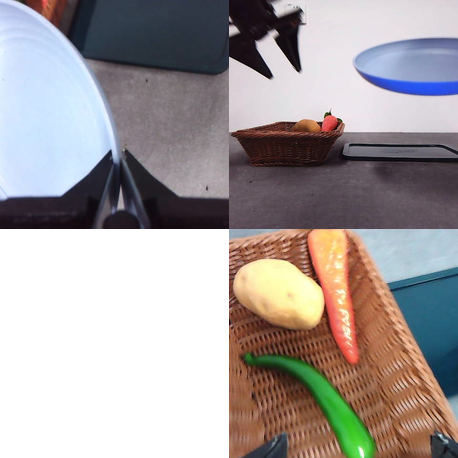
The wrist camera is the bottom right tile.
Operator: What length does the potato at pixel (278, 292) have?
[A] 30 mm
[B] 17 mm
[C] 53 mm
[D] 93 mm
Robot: [D] 93 mm
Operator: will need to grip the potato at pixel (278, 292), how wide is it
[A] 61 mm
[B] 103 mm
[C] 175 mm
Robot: [A] 61 mm
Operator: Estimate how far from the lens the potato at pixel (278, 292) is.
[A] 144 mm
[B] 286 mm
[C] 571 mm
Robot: [B] 286 mm
